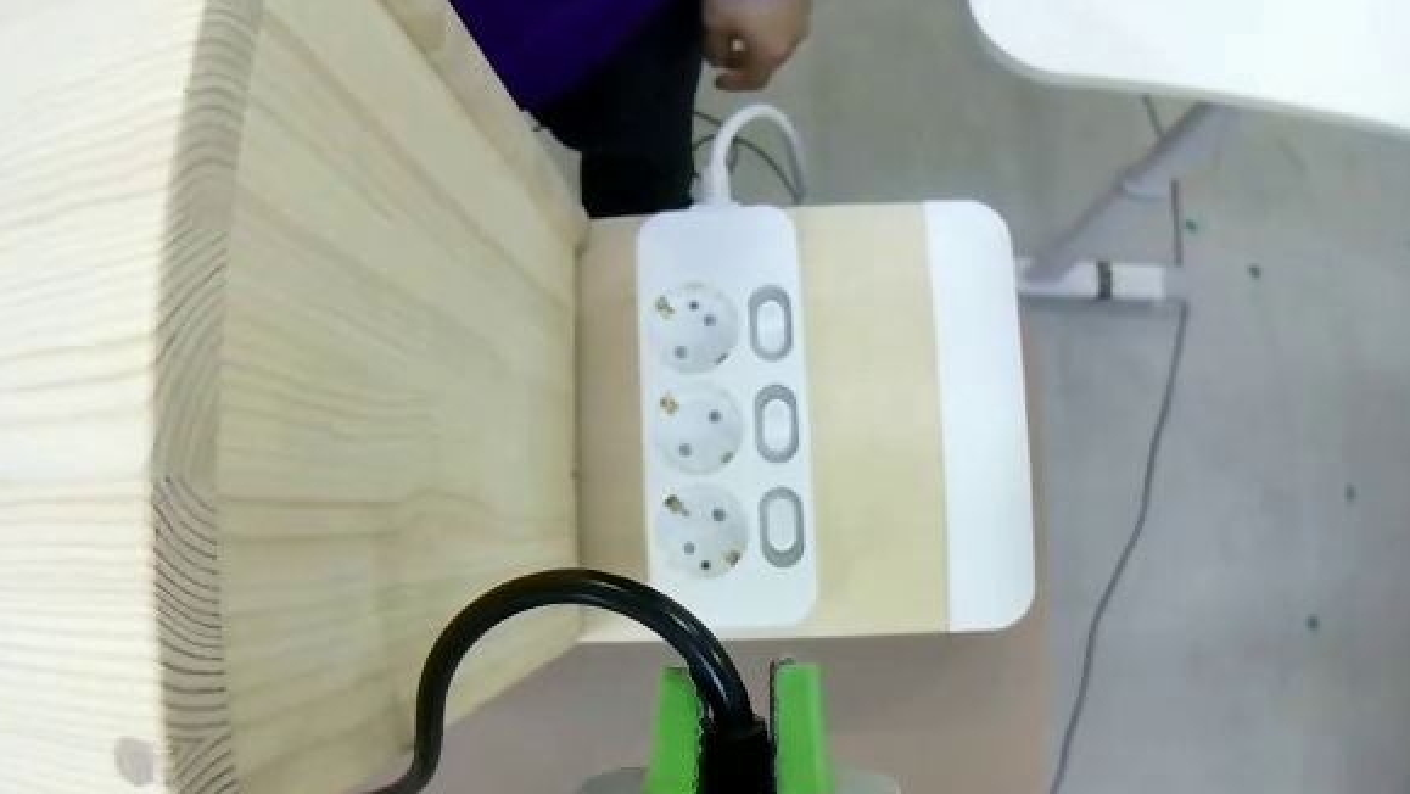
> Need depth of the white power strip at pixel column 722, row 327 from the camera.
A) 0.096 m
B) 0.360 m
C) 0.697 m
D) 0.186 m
B
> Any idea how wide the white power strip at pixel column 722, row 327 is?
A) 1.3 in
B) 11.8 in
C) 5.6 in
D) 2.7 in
D
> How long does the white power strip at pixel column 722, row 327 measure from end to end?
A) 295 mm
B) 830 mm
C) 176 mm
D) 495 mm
C
